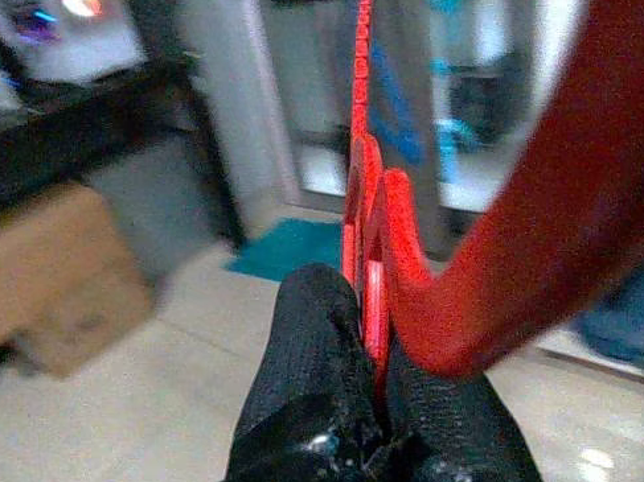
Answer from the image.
the spot at pixel x=523, y=341 depth:
6.1 centimeters
the spot at pixel x=438, y=303 depth:
6.6 centimeters
the spot at pixel x=474, y=395 depth:
6.8 centimeters
the spot at pixel x=448, y=380 depth:
6.8 centimeters
the spot at pixel x=585, y=468 depth:
89.9 centimeters
